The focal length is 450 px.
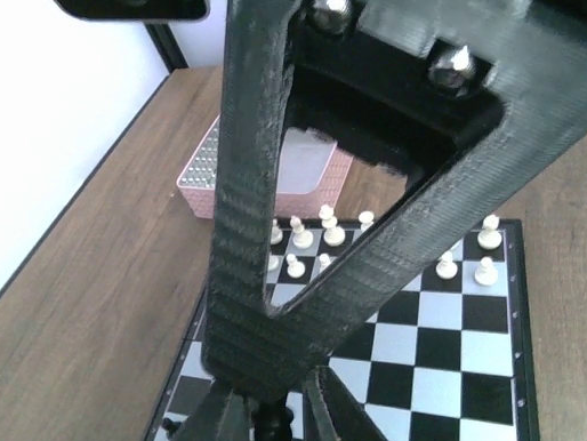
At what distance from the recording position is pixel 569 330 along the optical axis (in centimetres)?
32.9

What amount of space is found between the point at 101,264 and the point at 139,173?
159mm

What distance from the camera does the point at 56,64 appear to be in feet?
2.076

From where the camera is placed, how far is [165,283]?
0.470m

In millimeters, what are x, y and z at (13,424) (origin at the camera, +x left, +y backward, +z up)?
(267, -405, -194)

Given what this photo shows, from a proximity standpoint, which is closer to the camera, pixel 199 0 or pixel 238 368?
pixel 238 368

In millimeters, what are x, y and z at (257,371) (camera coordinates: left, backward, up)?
(6, -79, -27)

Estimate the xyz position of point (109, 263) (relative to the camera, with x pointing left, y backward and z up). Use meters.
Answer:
(0.218, -0.516, -0.050)

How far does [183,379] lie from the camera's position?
1.212 feet

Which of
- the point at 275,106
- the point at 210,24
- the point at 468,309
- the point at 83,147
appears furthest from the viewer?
the point at 210,24

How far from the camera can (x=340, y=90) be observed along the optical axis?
105 millimetres

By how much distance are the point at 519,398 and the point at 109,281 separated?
414 mm

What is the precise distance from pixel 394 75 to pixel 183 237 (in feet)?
1.504

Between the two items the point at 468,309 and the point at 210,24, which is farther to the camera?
the point at 210,24

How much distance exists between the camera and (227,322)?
78 millimetres

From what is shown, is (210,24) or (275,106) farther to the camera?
(210,24)

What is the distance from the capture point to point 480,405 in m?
0.297

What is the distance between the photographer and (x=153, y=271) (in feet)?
1.598

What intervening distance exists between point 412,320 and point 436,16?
0.310 m

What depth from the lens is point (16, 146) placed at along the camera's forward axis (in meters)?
0.581

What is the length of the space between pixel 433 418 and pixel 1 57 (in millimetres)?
637

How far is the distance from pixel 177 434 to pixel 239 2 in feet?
0.217

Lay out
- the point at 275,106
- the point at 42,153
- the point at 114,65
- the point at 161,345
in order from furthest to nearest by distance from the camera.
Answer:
the point at 114,65 → the point at 42,153 → the point at 161,345 → the point at 275,106
